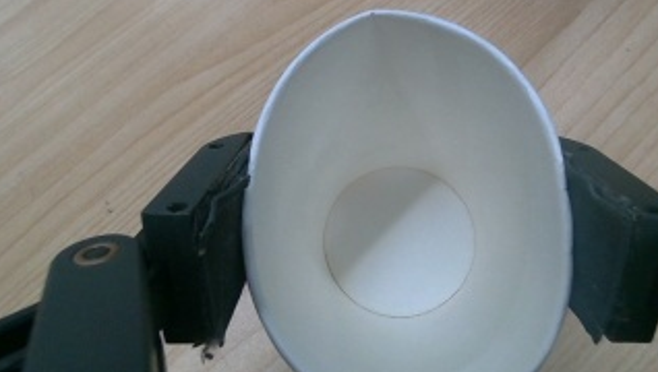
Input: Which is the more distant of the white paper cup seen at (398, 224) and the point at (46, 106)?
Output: point at (46, 106)
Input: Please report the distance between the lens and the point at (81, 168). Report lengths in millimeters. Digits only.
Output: 203
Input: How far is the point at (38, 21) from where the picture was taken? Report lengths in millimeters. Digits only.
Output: 235
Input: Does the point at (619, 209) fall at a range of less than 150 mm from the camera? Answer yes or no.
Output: Yes
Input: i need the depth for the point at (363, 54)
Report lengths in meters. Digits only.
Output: 0.108
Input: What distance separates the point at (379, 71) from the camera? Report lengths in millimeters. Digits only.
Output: 114
